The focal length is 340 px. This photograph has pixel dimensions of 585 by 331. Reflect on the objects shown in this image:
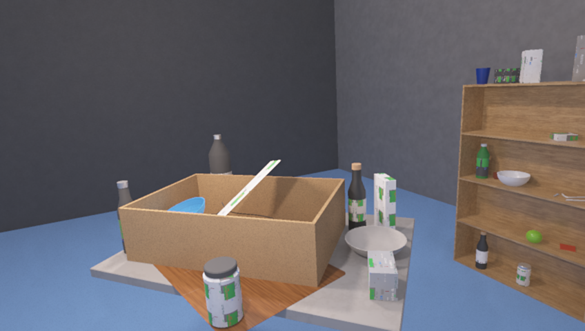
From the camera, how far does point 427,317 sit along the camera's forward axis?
1676 mm

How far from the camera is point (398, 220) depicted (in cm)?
124.5

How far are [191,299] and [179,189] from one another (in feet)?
1.707

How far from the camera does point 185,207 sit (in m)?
1.198

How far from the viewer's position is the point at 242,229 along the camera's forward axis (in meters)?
0.894

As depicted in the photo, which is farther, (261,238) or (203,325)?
(203,325)

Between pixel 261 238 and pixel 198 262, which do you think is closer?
pixel 261 238

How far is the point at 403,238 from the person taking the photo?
3.330 ft

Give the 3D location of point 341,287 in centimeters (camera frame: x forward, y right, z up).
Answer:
(85.8, 12.3, -30.3)

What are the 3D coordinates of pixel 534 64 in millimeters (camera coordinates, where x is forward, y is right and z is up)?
(1636, 1150, 479)

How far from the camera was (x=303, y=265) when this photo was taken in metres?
0.861

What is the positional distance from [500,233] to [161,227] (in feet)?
5.855

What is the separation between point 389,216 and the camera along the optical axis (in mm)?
1106

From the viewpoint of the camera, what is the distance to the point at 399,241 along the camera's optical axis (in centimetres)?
103.1

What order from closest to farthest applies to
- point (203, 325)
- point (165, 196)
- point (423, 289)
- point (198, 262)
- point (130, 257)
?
point (198, 262)
point (130, 257)
point (165, 196)
point (203, 325)
point (423, 289)

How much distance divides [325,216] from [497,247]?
66.38 inches

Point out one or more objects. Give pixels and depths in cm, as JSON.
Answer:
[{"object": "bowl", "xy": [375, 239], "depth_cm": 108.0}, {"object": "box", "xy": [384, 201], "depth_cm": 109.8}, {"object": "jar", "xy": [223, 292], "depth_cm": 71.0}, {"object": "bottle", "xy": [357, 199], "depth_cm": 113.5}]

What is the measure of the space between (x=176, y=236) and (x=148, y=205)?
0.720ft
